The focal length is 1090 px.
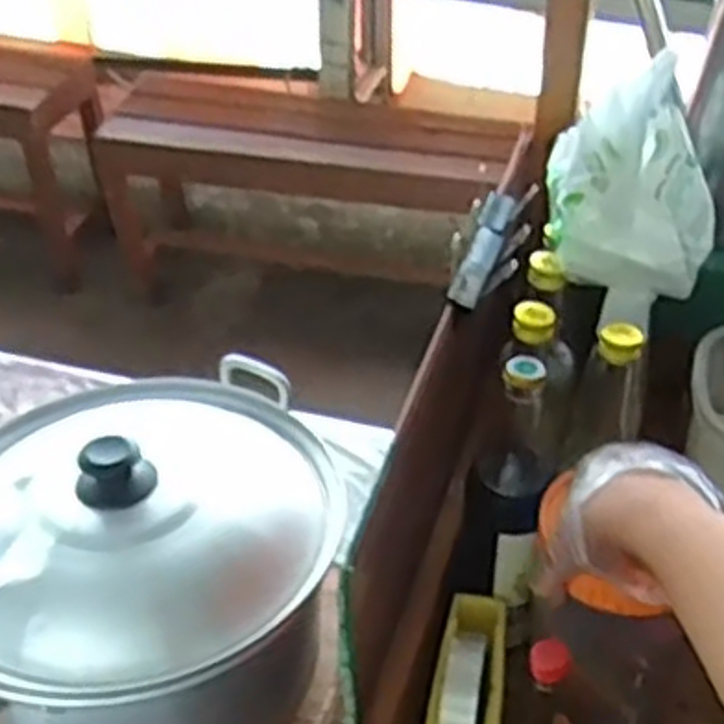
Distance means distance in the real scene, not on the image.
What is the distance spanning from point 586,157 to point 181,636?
0.47 meters

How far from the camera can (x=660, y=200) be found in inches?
31.87

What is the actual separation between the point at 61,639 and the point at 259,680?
0.545ft

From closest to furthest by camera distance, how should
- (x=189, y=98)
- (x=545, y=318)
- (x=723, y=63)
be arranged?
1. (x=545, y=318)
2. (x=723, y=63)
3. (x=189, y=98)

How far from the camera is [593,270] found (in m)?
0.80

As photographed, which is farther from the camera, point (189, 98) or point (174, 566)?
point (189, 98)

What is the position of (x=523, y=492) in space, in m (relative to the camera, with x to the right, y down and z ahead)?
(0.115, 0.092, 0.759)

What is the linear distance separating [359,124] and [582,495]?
1.93 meters

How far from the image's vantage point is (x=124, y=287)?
9.063 ft

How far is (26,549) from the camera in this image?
0.78 meters

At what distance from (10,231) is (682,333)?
208.7cm

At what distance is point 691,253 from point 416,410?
0.25 meters

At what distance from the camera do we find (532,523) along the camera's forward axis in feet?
2.48

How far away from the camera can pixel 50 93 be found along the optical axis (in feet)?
8.32

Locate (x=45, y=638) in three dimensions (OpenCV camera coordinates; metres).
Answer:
(-0.218, 0.192, 0.764)

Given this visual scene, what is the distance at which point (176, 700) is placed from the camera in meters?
0.82

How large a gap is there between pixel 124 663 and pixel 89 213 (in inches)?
81.32

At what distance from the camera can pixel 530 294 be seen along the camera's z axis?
813 millimetres

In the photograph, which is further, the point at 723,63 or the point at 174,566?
the point at 723,63

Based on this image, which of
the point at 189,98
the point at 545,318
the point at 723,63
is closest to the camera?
the point at 545,318

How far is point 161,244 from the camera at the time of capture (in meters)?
2.69

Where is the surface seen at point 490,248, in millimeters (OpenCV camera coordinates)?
(99, -86, 837)
